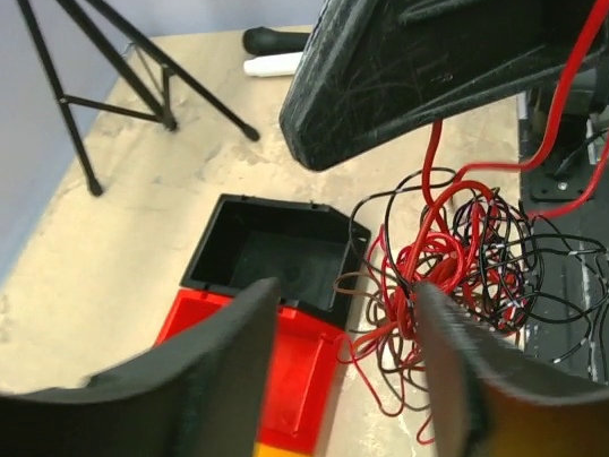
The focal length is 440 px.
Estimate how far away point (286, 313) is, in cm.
43.4
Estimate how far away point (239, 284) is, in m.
0.547
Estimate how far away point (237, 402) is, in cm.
9.2
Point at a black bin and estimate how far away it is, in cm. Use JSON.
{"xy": [292, 242], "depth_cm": 56.4}
